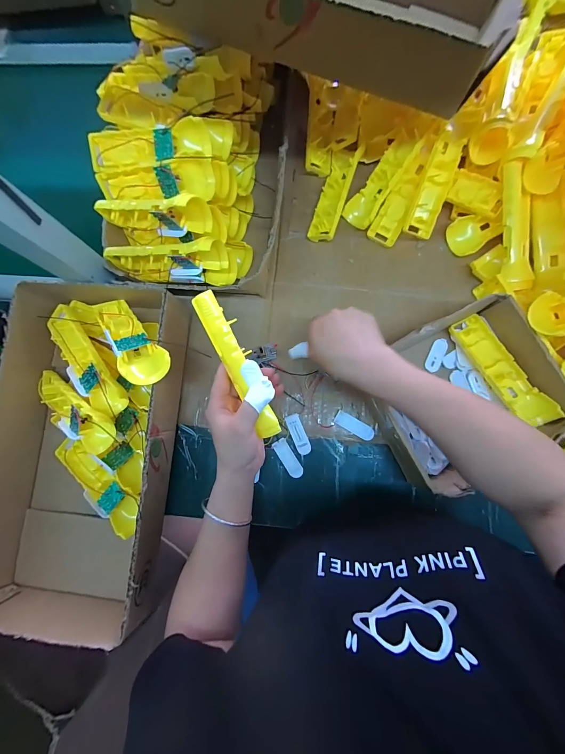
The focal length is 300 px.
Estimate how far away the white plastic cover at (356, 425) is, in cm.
42.6
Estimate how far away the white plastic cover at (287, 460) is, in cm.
42.9
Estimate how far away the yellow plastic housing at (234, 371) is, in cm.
31.2
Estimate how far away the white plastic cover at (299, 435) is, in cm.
42.6
